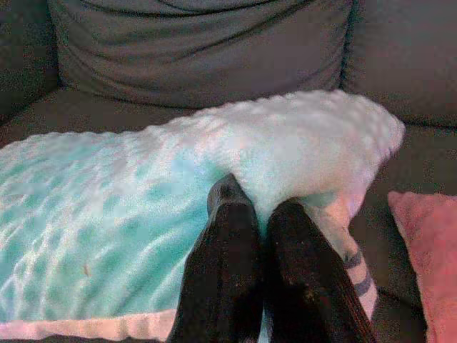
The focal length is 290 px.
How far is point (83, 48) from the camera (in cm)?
44.6
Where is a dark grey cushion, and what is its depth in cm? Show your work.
Location: (180, 53)
Opposite edges: (58, 53), (341, 53)
Apparent size = 341 - 58 = 283 px
True size ≈ 45.3 cm
Depth = focal length * true size / apparent size = 290 * 45.3 / 283 = 46.4 cm
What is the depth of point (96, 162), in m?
0.15
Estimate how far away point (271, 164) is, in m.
0.09
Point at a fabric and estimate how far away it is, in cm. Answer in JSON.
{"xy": [93, 201], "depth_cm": 12.5}
